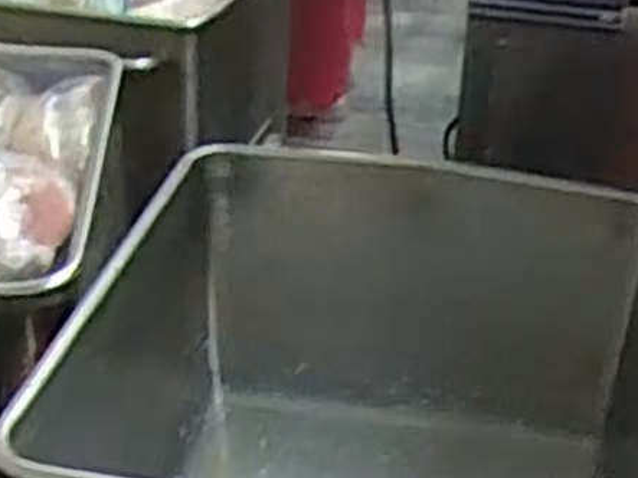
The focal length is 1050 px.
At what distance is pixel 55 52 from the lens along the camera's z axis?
1.70 m

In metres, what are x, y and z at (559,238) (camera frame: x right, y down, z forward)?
(0.340, -0.001, 1.469)

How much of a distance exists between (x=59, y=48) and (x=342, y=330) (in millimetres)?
643

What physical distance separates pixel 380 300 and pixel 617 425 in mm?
379

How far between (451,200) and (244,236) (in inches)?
11.68

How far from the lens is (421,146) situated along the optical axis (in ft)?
9.63

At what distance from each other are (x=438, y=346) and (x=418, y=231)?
20.2 centimetres

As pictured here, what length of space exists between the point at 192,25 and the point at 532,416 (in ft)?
2.75

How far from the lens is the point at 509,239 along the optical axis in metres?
1.47

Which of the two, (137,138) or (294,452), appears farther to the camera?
(137,138)

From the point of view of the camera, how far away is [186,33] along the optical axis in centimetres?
175.4

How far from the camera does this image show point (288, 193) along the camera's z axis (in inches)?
57.20

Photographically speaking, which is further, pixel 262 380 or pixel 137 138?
pixel 137 138

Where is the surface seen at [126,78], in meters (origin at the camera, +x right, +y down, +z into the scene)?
(-0.310, -0.257, 1.731)

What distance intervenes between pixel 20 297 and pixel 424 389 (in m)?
0.65

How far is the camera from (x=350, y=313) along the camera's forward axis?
1.54 m

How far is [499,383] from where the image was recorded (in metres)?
1.57

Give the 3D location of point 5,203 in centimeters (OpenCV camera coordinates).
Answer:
(-35.8, -3.9, 122.2)

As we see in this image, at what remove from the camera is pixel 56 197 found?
4.218 ft

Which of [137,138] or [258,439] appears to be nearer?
[258,439]

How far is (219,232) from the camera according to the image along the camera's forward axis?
4.862 ft
